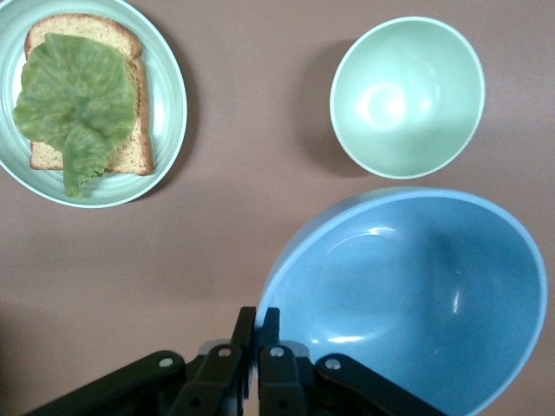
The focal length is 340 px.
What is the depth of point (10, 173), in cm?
32.1
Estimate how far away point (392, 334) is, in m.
0.19
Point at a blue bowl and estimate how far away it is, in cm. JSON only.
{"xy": [417, 282], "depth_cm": 18.8}
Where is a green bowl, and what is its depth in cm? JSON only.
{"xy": [409, 90], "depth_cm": 33.1}
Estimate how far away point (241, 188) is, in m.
0.36
